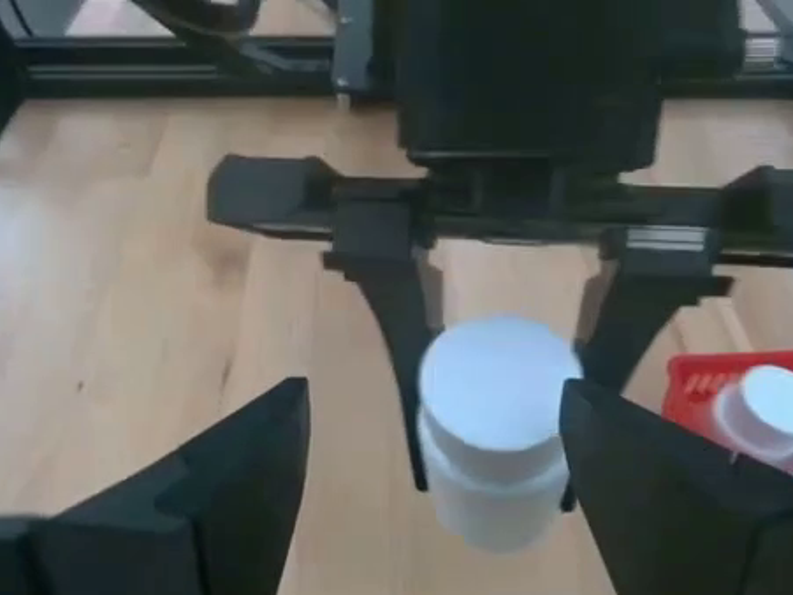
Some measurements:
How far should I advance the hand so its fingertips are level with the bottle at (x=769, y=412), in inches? 5.1 inches
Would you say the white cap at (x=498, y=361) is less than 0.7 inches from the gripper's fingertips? Nope
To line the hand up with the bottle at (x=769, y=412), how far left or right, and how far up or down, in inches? Right: 6.6 inches / down: 3.0 inches
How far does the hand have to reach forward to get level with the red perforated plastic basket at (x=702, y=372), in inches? 6.8 inches
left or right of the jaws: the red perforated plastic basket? Right
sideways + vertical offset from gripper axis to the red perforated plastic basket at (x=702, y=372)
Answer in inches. Right: 6.3 inches / down: 3.0 inches
